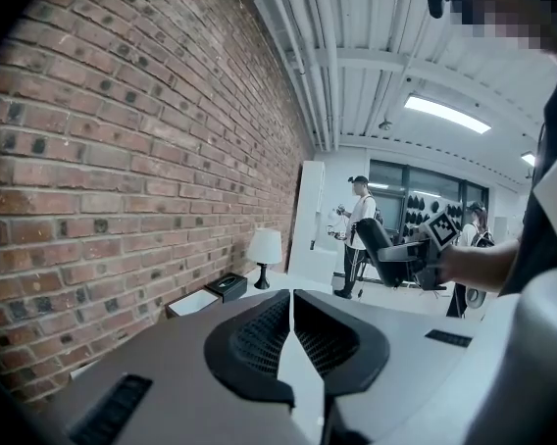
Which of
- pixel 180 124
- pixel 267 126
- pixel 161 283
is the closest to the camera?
pixel 180 124

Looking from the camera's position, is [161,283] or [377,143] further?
[377,143]

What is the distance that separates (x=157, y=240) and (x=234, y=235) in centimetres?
46.3

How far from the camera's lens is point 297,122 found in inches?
61.84

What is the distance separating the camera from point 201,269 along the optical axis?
0.65m

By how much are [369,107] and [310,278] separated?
9.008 feet

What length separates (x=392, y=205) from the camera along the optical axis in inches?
108.42

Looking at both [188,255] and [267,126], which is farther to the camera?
[267,126]

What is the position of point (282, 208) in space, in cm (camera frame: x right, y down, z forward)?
(4.7, -15.4, 159.1)

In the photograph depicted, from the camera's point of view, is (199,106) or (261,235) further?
(261,235)

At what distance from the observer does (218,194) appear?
2.236ft

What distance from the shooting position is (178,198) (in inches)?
19.37

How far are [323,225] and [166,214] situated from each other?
6.312 feet

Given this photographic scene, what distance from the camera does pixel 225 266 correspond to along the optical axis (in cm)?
81.5

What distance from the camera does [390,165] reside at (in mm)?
2741

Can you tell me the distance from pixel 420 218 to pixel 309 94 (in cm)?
347.6

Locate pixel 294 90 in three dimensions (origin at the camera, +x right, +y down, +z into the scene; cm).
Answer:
(16.1, -148.6, 130.7)

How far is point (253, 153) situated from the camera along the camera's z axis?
88.6cm

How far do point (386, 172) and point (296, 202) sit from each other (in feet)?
8.07

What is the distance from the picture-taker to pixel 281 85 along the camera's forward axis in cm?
101.7

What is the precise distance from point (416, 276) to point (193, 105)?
86.2 cm

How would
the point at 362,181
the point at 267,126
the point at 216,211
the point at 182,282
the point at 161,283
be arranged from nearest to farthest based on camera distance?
1. the point at 161,283
2. the point at 182,282
3. the point at 216,211
4. the point at 267,126
5. the point at 362,181

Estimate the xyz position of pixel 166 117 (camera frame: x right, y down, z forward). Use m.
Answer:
(-0.376, -0.339, 0.357)
